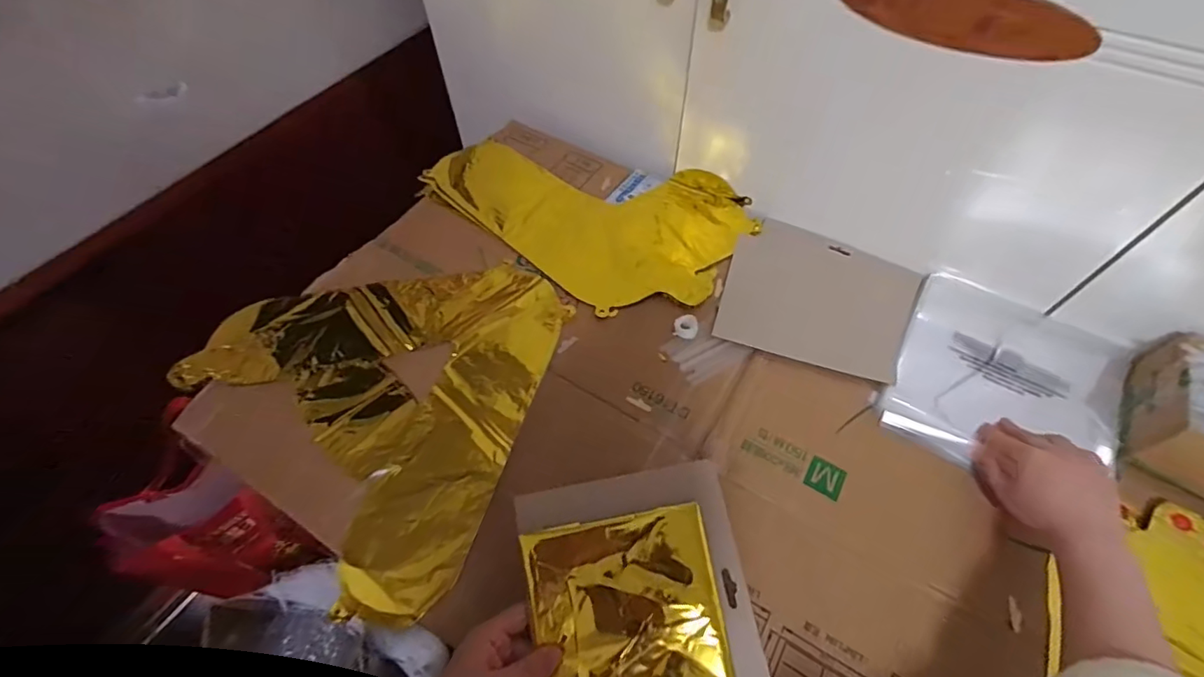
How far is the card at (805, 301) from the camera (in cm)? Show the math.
Edge pixels: (727, 273), (907, 324)
Physical size ≈ 21.3 cm
Size in pixels = sqrt((907 - 727)^2 + (324 - 273)^2) = 187 px
Focal length ≈ 540 px
Distance = focal length * physical size / size in pixels = 540 * 21.3 / 187 = 61.5 cm
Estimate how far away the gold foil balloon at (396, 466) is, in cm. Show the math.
Edge pixels: (168, 371), (546, 371)
Physical size ≈ 39.1 cm
Size in pixels = 546 - 168 = 378 px
Distance = focal length * physical size / size in pixels = 540 * 39.1 / 378 = 55.9 cm
